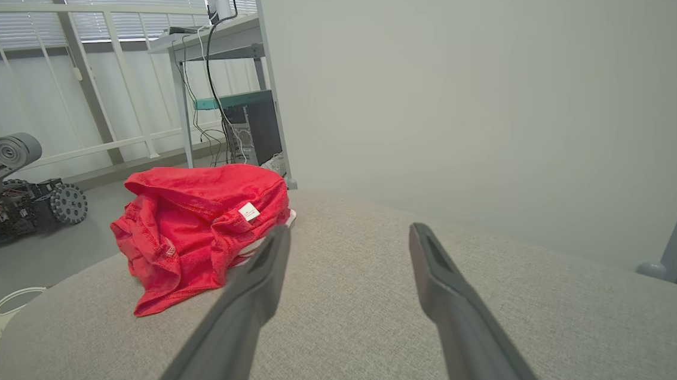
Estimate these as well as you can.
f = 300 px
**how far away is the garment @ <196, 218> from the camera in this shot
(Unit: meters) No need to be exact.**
The depth is 0.34 m.

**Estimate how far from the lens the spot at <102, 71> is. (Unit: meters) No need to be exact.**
2.12 m from the camera.

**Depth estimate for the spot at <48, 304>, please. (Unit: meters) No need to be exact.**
About 0.33 m from the camera.

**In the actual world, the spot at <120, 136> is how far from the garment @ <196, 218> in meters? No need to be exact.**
About 2.44 m.

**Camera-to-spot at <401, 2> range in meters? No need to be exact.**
0.59 m or so.

